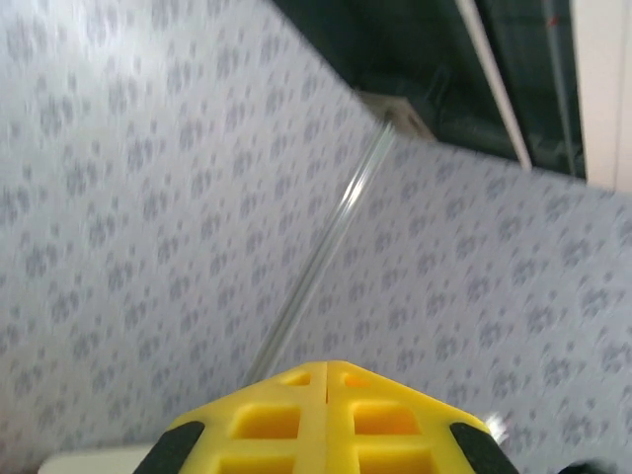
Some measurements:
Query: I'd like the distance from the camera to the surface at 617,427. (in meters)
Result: roughly 0.574 meters
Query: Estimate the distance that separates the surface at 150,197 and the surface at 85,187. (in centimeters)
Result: roughly 9.6 centimeters
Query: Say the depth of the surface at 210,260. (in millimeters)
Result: roughly 749 millimeters
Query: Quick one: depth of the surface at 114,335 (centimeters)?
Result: roughly 66.4 centimeters
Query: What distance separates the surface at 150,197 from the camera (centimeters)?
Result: roughly 61.7 centimeters
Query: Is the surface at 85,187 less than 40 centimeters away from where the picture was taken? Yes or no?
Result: no
